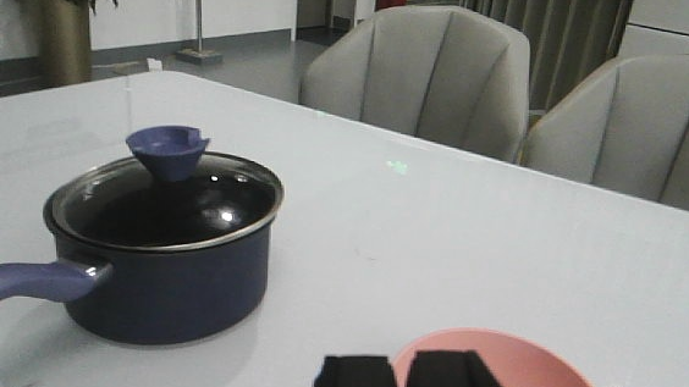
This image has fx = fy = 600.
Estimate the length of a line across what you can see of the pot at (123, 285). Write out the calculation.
Real size ~ 17.1 cm
Edges: (109, 339), (189, 127)
Apparent size = sqrt((189 - 109)**2 + (339 - 127)**2) = 227 px
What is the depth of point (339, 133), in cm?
95.1
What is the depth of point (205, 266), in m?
0.427
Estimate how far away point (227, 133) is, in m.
0.894
